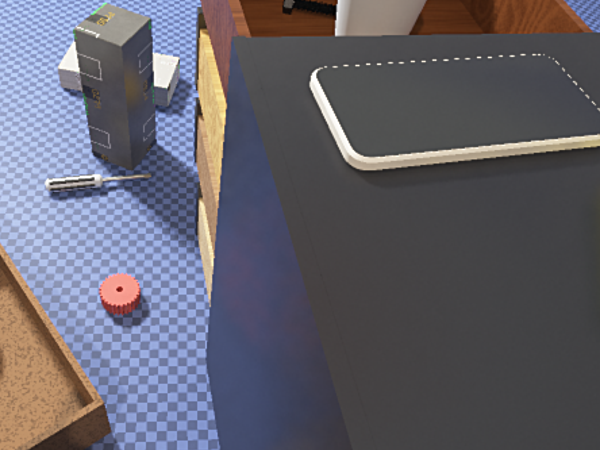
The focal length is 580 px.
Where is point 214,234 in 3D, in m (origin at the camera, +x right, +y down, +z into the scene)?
(-0.089, 0.010, 0.590)

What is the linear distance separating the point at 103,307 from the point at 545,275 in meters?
0.532

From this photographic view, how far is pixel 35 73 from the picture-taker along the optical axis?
0.918 meters

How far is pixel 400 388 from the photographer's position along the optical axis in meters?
0.212

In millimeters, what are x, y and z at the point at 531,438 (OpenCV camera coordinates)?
(82, 76, 208)

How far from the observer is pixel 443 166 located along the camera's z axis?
11.68 inches

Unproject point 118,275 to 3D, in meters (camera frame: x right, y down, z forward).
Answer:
(-0.217, 0.060, 0.673)

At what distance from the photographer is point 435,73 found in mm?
334

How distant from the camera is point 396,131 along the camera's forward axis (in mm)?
295

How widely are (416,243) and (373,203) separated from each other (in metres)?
0.028

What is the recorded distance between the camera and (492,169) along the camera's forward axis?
11.86 inches

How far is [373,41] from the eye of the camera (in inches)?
14.25

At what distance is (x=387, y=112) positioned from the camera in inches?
11.97

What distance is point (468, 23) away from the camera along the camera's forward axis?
0.592 meters
